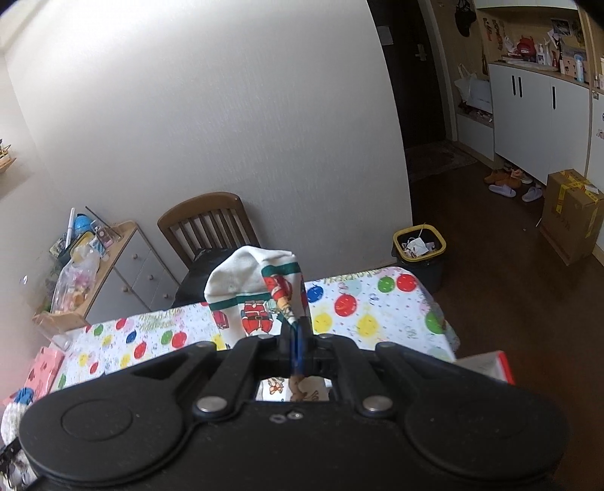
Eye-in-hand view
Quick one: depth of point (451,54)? approximately 175.0cm
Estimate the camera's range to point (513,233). approximately 132.6cm
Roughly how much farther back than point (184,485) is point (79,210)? approximately 103.7cm
